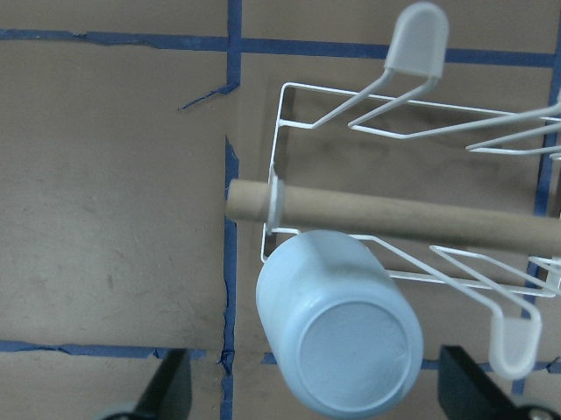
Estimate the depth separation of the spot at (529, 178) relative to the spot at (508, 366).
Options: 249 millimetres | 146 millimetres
146 millimetres
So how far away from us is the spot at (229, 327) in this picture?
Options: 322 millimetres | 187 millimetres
322 millimetres
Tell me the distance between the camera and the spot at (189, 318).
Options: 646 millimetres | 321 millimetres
321 millimetres
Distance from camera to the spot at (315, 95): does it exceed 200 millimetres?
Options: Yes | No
Yes
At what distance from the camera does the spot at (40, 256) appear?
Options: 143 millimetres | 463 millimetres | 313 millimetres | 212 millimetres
313 millimetres
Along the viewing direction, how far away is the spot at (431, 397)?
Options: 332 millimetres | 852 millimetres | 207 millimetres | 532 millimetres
332 millimetres
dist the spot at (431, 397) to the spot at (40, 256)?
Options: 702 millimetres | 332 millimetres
332 millimetres
